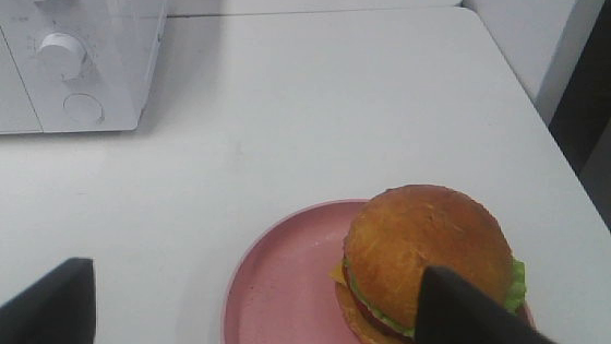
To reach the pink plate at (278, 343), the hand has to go right.
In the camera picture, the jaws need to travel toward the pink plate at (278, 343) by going down.
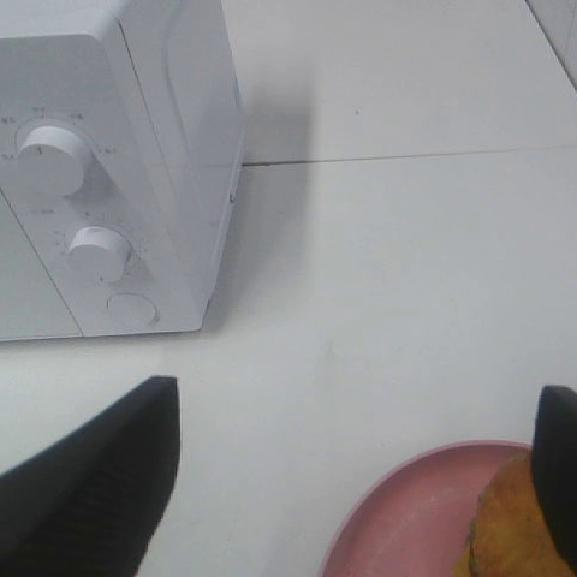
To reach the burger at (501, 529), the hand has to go right.
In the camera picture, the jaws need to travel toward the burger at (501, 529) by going down.
